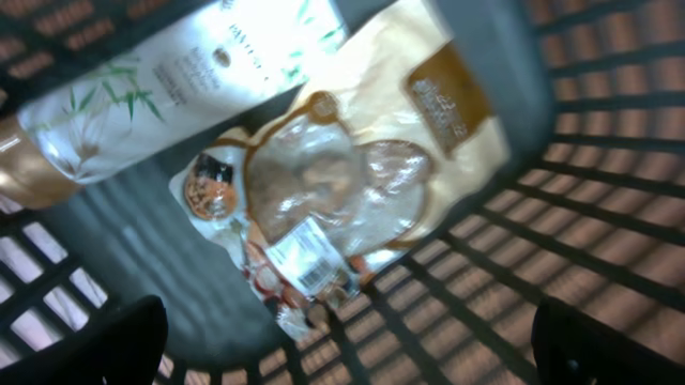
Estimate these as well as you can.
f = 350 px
Please say distance from gripper finger tip until the white barcode label seen at (305, 258).
A. 7.0 centimeters B. 56.4 centimeters C. 14.0 centimeters D. 28.1 centimeters
Answer:
C. 14.0 centimeters
What's the depth of the basket seen at (567, 233) in this frame?
A. 21.6 centimeters B. 42.3 centimeters
Answer:
A. 21.6 centimeters
Is the basket seen at (567, 233) leftward or rightward of the gripper?
A. right B. left
Answer:
A. right
